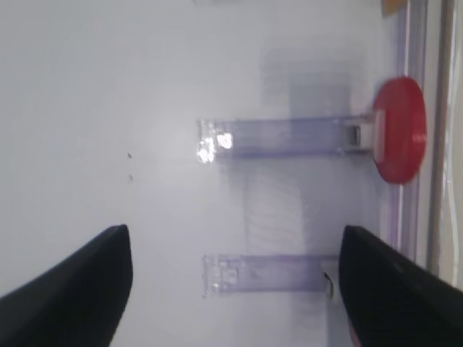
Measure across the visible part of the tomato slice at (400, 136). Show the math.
Actual span ≈ 7.7 cm
Opposite edges: (400, 76), (400, 183)
Apparent span = 183 − 76 = 107 px
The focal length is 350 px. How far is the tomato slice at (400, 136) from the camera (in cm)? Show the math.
Depth = focal length × actual span / apparent span = 350 × 7.7 / 107 = 25.2 cm
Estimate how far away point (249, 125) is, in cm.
31.3
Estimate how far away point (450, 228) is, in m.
0.315
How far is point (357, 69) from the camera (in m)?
0.302
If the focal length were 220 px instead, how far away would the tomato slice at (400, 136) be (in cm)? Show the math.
Depth = focal length × actual span / apparent span = 220 × 7.7 / 107 = 15.8 cm
